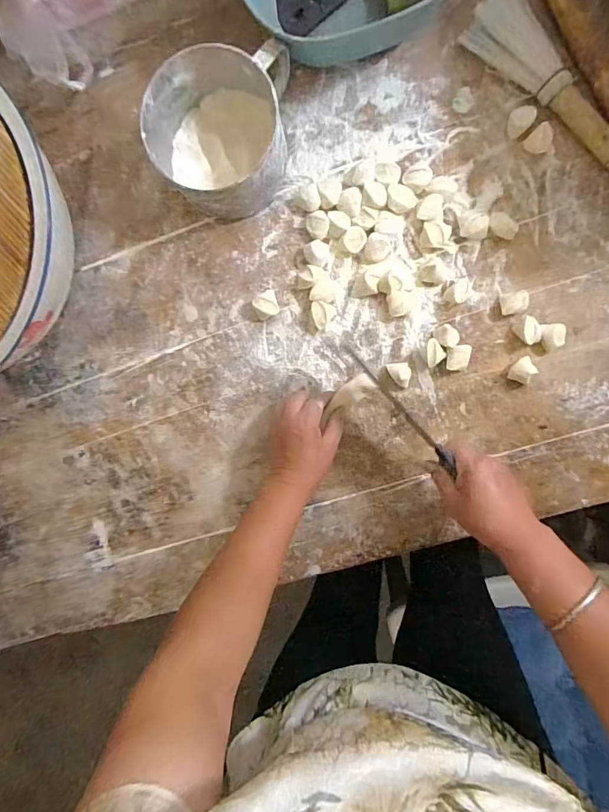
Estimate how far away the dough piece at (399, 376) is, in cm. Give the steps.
Endpoints: (402, 362), (402, 389)
Physical span ≈ 3.3 cm
Apparent span = 389 − 362 = 27 px
Focal length ≈ 440 px
Depth = focal length × physical span / apparent span = 440 × 3.3 / 27 = 53.8 cm
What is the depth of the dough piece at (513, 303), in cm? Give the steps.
Endpoints: (498, 306), (529, 300)
Physical span ≈ 3.7 cm
Apparent span = √((529 − 498)² + (306 − 300)²) = 32 px
Depth = focal length × physical span / apparent span = 440 × 3.7 / 32 = 50.9 cm
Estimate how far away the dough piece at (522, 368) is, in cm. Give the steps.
Endpoints: (507, 379), (532, 360)
Physical span ≈ 3.7 cm
Apparent span = √((532 − 507)² + (379 − 360)²) = 31 px
Depth = focal length × physical span / apparent span = 440 × 3.7 / 31 = 52.5 cm
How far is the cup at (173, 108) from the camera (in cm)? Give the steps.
Endpoints: (214, 42), (215, 218)
Physical span ≈ 19.7 cm
Apparent span = √((215 − 214)² + (218 − 42)²) = 176 px
Depth = focal length × physical span / apparent span = 440 × 19.7 / 176 = 49.2 cm
